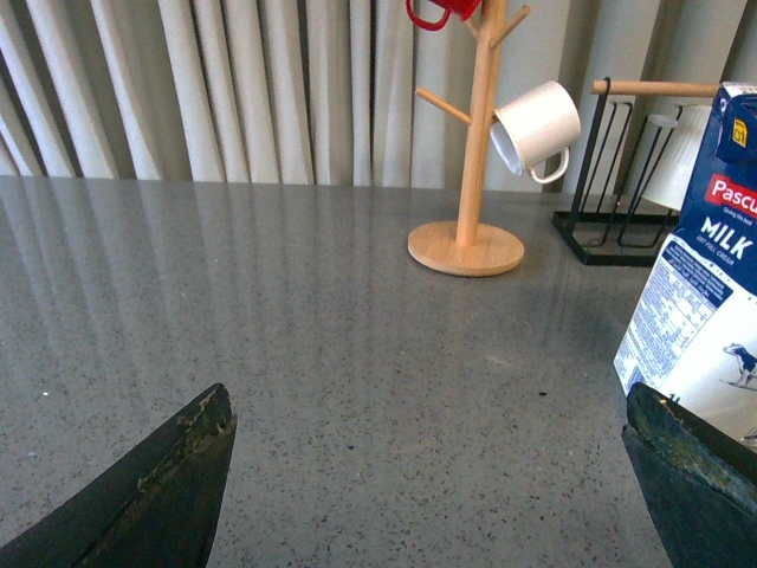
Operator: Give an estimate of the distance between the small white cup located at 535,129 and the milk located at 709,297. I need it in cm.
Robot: 23.9cm
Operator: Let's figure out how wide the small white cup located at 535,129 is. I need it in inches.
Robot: 3.3in
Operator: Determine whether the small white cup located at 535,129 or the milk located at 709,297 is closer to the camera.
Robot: the milk
